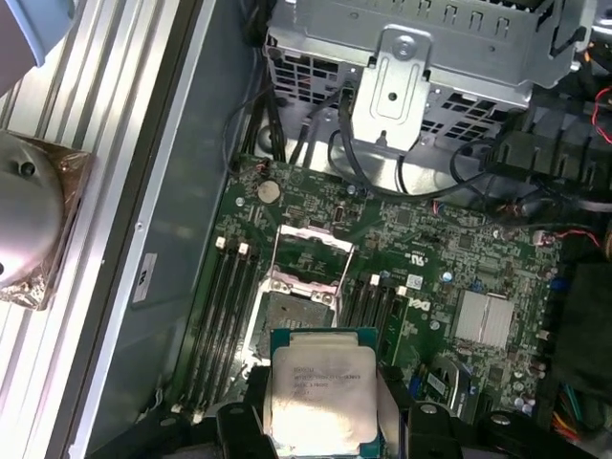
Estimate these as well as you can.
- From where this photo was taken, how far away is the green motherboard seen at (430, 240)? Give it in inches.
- 13.3 inches
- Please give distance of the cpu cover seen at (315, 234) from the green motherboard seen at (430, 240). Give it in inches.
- 4.1 inches
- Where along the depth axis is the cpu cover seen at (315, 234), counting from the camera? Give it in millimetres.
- 332 millimetres
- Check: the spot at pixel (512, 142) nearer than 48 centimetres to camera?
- yes
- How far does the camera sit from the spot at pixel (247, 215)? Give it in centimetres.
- 34.2 centimetres
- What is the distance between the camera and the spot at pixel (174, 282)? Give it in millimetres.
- 283 millimetres
